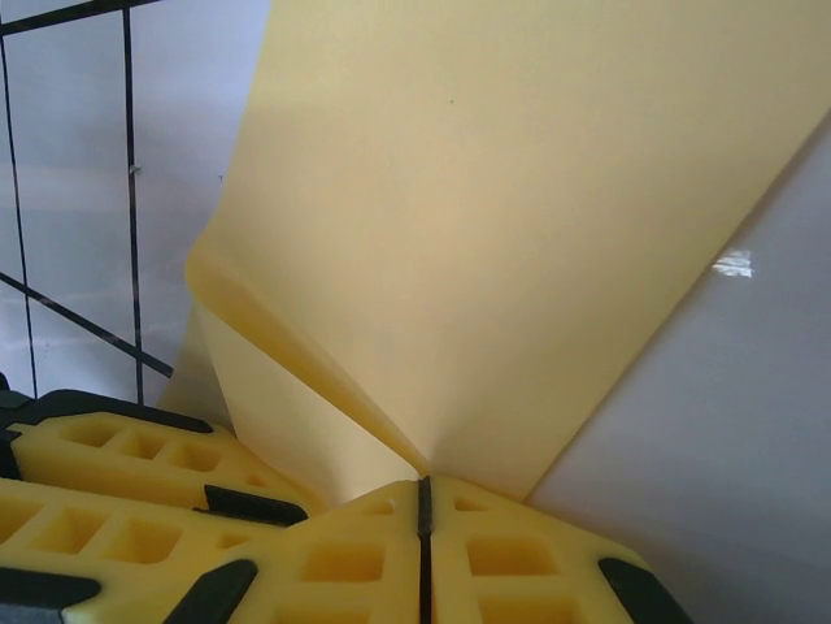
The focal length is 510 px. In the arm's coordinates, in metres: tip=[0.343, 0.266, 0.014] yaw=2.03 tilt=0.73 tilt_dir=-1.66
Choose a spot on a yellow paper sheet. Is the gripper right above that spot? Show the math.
Yellow paper sheet: at (481, 191)
Going straight down, the gripper lands at: (435, 501)
Gap right in the picture ≈ 0.011 m
Gap up in the picture ≈ 0.055 m
Picture right, in the arm's axes = (cos(yaw), sin(yaw)) = (cos(2.03), sin(2.03)) = (-0.443, 0.896)
Picture up, in the arm's axes = (-sin(yaw), cos(yaw)) = (-0.896, -0.443)
Move = gap right × picture right + gap up × picture up = 0.011 × (-0.443, 0.896) + 0.055 × (-0.896, -0.443) = (-0.054, -0.015) m
New position = tip + move = (0.343, 0.266) + (-0.054, -0.015) = (0.289, 0.251) m
Length of the move = √((-0.054)² + (-0.015)²) = 0.056 m
Lined up (within 0.02 m)? 0.056 ≥ 0.02, so no
